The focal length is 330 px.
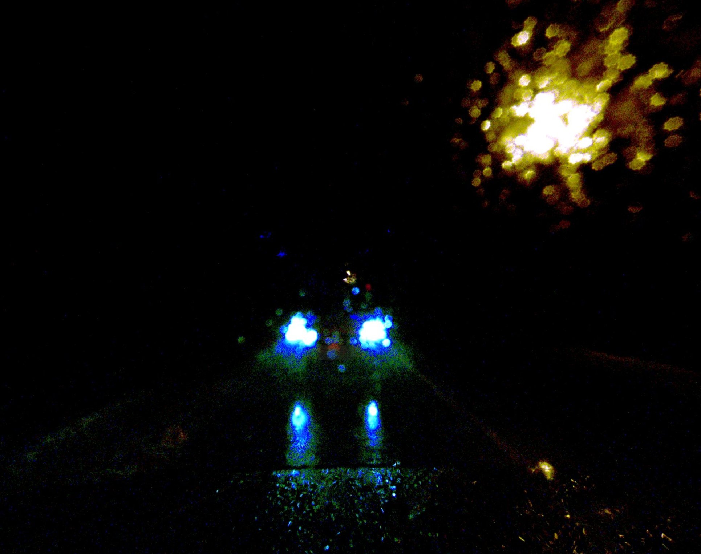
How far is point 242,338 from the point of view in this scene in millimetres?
12539

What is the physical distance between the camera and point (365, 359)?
6044 millimetres

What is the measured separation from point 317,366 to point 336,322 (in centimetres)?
106

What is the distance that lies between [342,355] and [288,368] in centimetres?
122

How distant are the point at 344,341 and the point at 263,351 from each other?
474 cm

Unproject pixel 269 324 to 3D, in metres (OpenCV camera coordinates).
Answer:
(-4.50, 2.62, 17.98)

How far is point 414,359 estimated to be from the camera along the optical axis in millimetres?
8429

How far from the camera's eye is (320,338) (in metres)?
6.06

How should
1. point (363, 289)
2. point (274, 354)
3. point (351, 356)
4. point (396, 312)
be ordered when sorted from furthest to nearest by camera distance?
1. point (363, 289)
2. point (396, 312)
3. point (274, 354)
4. point (351, 356)

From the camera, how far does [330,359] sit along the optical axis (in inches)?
232

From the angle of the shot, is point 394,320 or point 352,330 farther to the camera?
point 394,320

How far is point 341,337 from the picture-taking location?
19.9ft

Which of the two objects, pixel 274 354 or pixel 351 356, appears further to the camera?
pixel 274 354

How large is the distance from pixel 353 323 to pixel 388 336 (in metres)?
6.37

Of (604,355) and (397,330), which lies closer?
(604,355)

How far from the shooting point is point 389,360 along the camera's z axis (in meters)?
8.27

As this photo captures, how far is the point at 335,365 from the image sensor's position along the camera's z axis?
593 centimetres

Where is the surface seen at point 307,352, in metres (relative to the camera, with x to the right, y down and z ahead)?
(-0.78, 1.37, 5.87)

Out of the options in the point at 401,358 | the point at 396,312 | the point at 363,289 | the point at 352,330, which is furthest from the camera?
the point at 363,289

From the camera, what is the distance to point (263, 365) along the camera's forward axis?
25.8 feet

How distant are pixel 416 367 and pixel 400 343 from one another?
147 inches

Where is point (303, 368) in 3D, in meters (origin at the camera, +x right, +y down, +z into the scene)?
(-0.88, 1.69, 6.03)

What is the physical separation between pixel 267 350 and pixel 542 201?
10.5 meters
